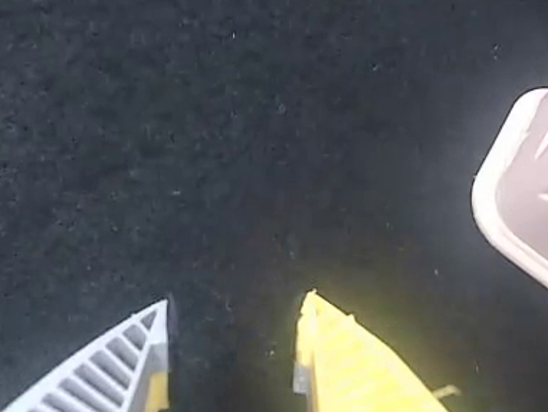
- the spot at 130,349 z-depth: 11.1cm
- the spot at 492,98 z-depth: 24.5cm
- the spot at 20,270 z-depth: 16.5cm
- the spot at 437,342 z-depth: 20.0cm
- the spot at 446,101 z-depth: 23.7cm
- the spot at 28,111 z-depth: 18.2cm
